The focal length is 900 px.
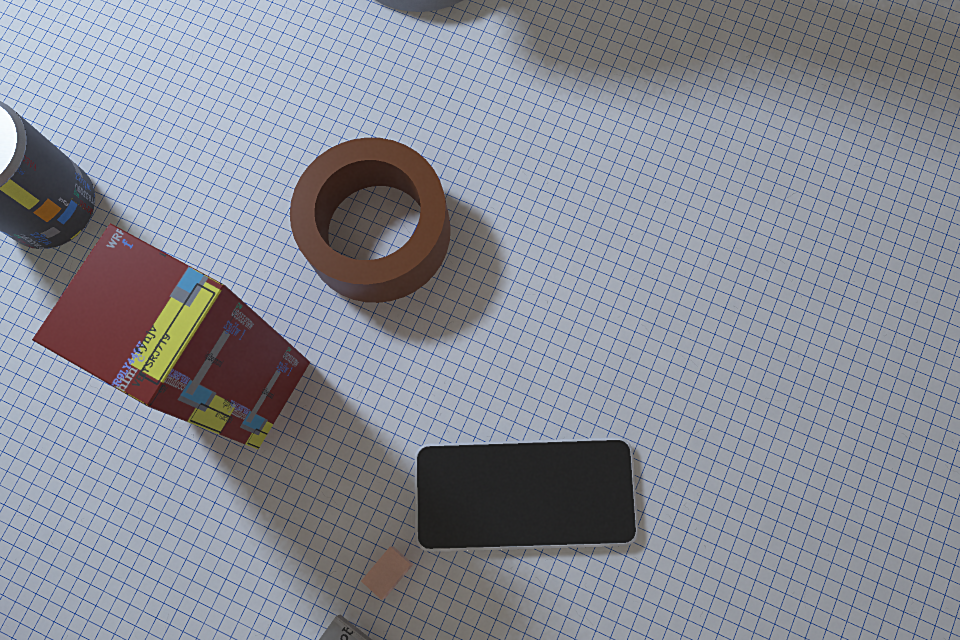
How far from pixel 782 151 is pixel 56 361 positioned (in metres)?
0.570

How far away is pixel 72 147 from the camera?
717mm

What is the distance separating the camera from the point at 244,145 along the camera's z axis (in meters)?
0.711

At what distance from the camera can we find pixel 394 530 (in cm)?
63.2

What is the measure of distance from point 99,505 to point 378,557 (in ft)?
0.672

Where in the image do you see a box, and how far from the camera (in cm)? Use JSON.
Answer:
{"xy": [173, 339], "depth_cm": 46.5}

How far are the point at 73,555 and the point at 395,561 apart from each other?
232 millimetres

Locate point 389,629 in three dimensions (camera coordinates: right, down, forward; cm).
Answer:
(-6.2, 21.1, 61.6)

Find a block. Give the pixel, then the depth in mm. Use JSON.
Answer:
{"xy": [387, 572], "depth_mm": 608}

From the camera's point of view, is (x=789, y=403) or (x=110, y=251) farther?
(x=789, y=403)

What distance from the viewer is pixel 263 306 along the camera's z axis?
678mm

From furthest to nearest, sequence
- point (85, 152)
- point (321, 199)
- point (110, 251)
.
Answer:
point (85, 152) > point (321, 199) > point (110, 251)

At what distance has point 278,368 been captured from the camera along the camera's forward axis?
1.994ft

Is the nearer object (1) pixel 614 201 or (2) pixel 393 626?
(2) pixel 393 626

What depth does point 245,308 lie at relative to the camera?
0.511 meters

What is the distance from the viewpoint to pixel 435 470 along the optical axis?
0.633 metres

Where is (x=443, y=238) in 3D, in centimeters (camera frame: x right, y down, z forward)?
(-2.6, -5.9, 65.1)

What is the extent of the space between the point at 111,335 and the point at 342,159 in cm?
24.1

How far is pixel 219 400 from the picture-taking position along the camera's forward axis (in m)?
0.540
